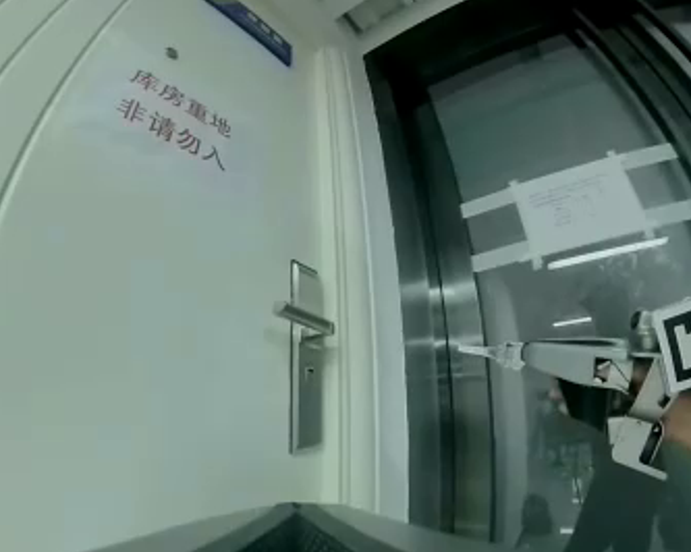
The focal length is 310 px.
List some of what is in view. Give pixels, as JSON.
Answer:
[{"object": "key", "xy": [484, 347]}]

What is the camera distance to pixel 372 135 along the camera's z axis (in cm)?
105.7

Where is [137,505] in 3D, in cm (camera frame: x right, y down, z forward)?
(-21.9, 23.6, 22.6)

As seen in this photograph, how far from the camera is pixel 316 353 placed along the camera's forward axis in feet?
1.742

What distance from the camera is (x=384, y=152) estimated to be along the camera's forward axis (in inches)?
43.29

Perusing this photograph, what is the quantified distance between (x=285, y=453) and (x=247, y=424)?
0.290 ft

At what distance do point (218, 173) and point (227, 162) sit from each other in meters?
0.034

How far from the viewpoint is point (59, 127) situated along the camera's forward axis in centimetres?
28.3

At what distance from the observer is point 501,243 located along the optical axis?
89.2cm

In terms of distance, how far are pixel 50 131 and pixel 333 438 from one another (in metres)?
0.610

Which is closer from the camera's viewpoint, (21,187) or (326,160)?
(21,187)

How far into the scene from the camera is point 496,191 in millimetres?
953

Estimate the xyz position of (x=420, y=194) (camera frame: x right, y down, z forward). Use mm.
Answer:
(236, -262, 1011)

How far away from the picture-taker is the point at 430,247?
0.973 metres

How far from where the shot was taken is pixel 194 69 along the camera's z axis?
1.644 feet

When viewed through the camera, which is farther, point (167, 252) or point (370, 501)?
point (370, 501)

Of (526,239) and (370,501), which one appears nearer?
(370,501)

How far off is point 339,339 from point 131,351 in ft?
1.189
